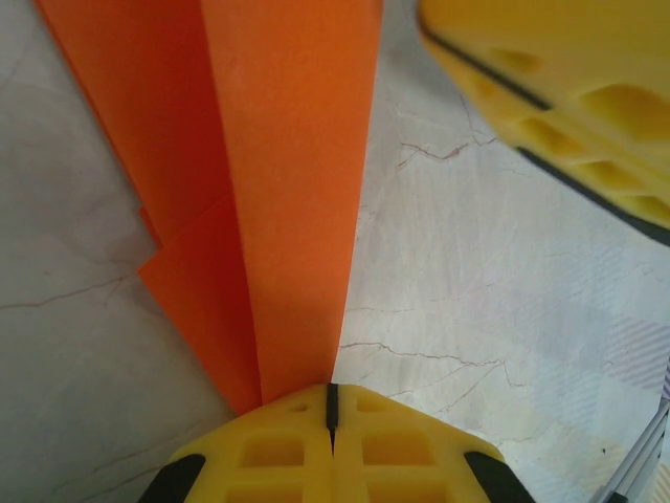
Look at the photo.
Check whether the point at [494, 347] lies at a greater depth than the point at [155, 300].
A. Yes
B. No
A
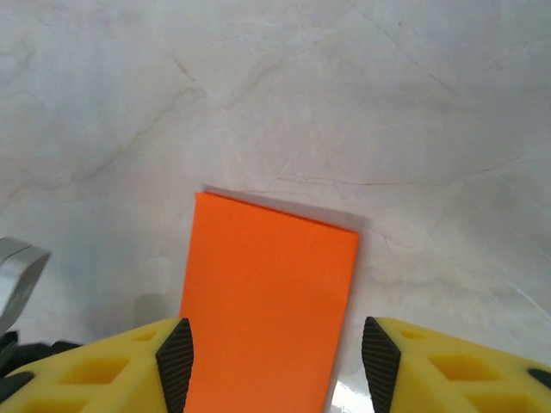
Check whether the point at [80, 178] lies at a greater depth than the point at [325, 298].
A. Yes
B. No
A
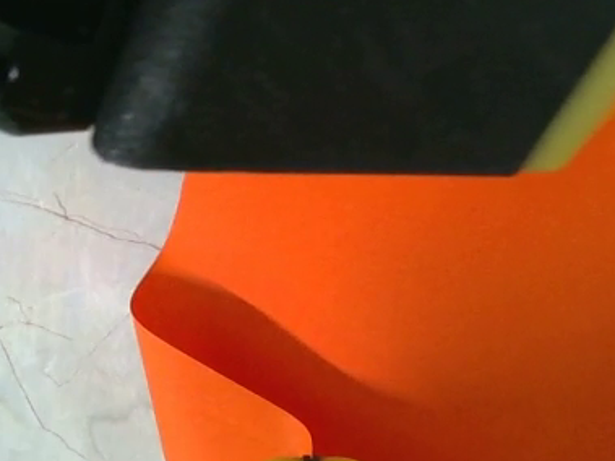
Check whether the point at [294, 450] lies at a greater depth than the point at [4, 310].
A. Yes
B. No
B
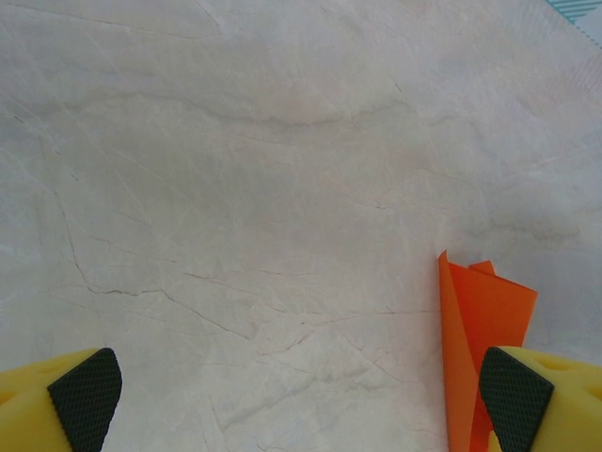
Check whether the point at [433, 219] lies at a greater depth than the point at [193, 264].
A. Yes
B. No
A
